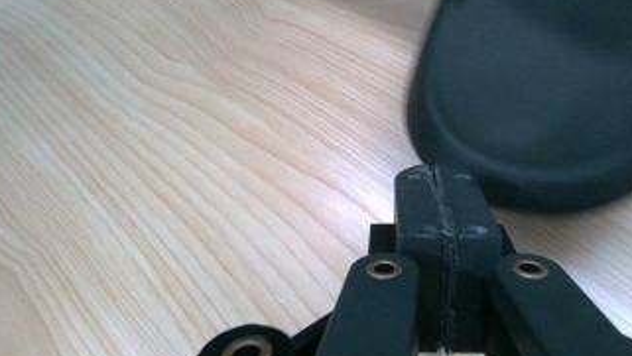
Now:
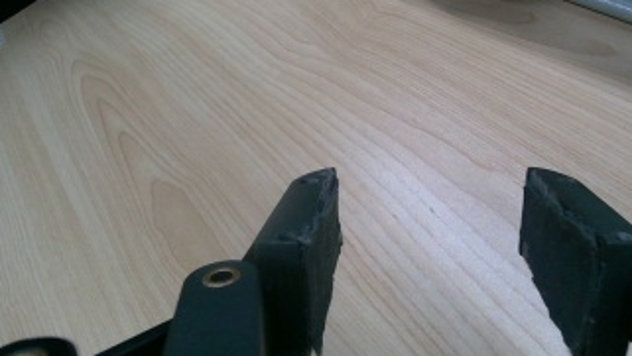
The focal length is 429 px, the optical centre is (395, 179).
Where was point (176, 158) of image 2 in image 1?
[7, 224]
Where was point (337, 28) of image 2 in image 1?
[216, 40]
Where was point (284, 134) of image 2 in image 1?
[146, 187]
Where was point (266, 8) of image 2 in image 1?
[131, 15]
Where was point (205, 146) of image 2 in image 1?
[46, 206]
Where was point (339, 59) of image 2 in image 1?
[217, 83]
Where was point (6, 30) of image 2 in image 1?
out of view
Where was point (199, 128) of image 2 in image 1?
[40, 181]
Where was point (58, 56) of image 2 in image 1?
out of view
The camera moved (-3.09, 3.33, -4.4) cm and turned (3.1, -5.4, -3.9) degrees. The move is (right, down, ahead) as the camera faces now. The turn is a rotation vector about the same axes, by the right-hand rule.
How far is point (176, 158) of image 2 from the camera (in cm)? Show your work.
Match in image 1: (7, 224)
Lens distortion: small
Corrected for the turn = (7, 224) rotated by (-3.1, 5.4, 3.9) degrees = (70, 220)
Disparity in x = 70 - 176 = -106 px
Pixels from centre = 70 - 395 = -325 px
Depth = (focal length · move right - pixels from centre · move ahead) / disparity = (429 · (-3.09) - (-325) · (-4.4)) / (-106) = (-1325.61 - 1430) / (-106) = -2755.61 / (-106) = 26.0 cm
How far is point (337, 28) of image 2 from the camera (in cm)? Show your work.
Match in image 1: (216, 40)
Lens distortion: small
Corrected for the turn = (216, 40) rotated by (-3.1, 5.4, 3.9) degrees = (273, 59)
Disparity in x = 273 - 337 = -64 px
Pixels from centre = 273 - 395 = -122 px
Depth = (focal length · move right - pixels from centre · move ahead) / disparity = (429 · (-3.09) - (-122) · (-4.4)) / (-64) = (-1325.61 - 536.8) / (-64) = -1862.41 / (-64) = 29.1 cm
